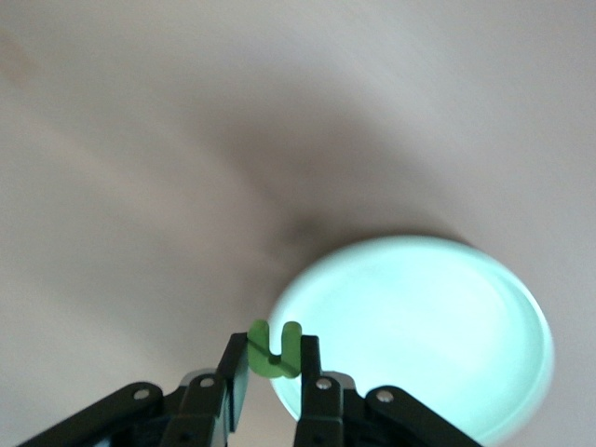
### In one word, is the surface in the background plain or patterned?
Plain

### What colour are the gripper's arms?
The gripper's arms are black.

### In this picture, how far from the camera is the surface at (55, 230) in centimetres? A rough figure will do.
28 cm

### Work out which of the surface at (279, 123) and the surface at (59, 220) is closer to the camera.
the surface at (279, 123)

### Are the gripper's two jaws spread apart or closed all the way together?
The jaws are spread apart, with a gap between them.

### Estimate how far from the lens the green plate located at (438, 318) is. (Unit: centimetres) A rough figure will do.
27 cm

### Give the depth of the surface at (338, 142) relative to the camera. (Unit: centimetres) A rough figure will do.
23 cm

